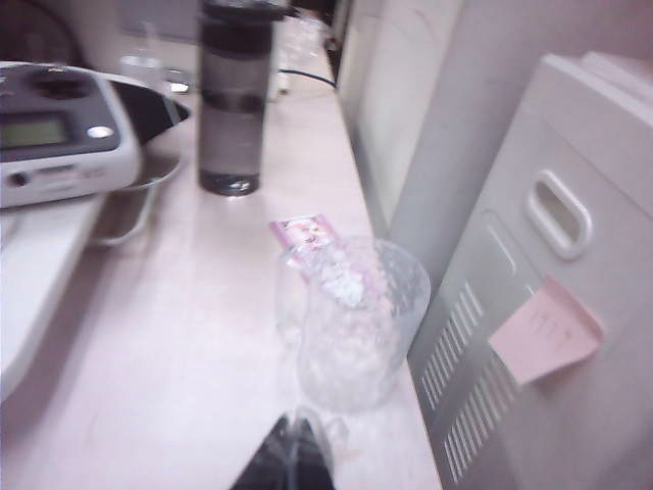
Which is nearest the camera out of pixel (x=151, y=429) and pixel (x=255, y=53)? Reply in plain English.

It looks like pixel (x=151, y=429) is nearer.

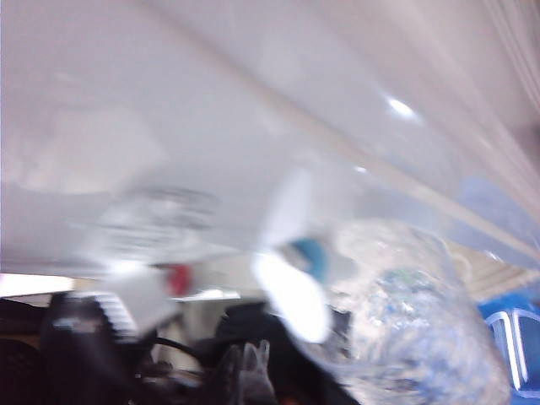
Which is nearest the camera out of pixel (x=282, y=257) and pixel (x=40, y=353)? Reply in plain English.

It looks like pixel (x=282, y=257) is nearer.

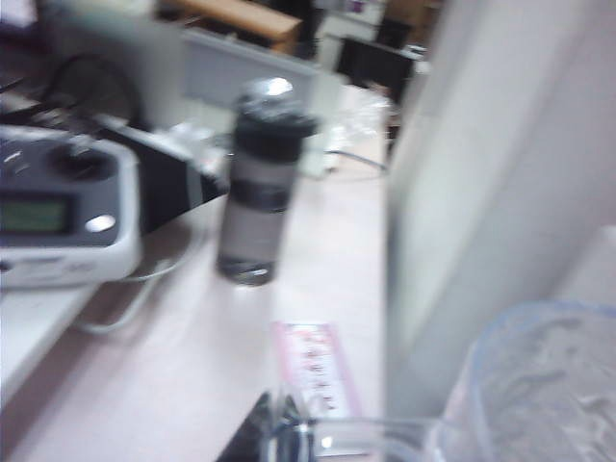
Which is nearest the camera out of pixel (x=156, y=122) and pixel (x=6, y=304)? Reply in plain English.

It looks like pixel (x=6, y=304) is nearer.

